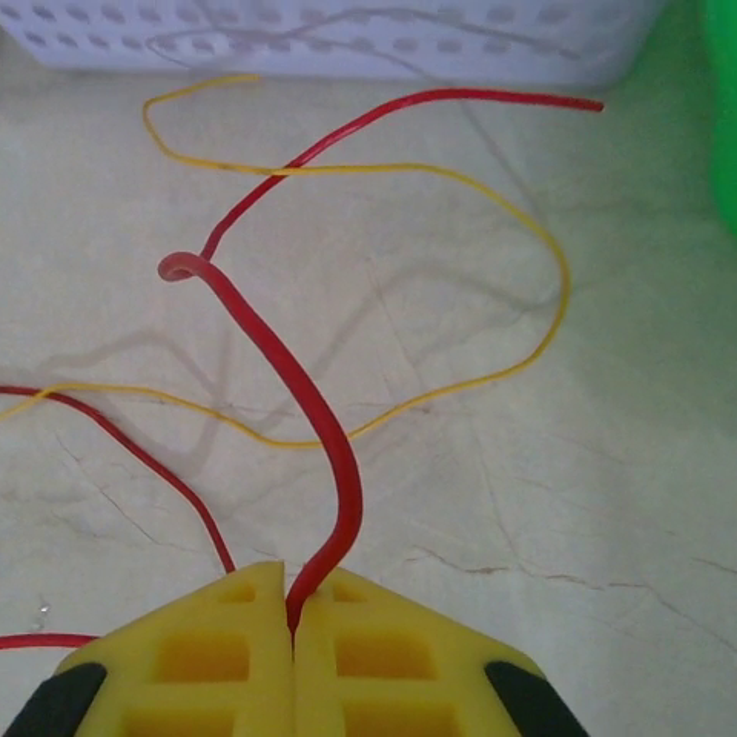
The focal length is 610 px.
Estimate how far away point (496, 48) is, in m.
0.194
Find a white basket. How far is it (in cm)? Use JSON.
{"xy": [499, 42], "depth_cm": 19.1}
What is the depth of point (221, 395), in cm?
22.0
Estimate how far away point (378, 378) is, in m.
0.208
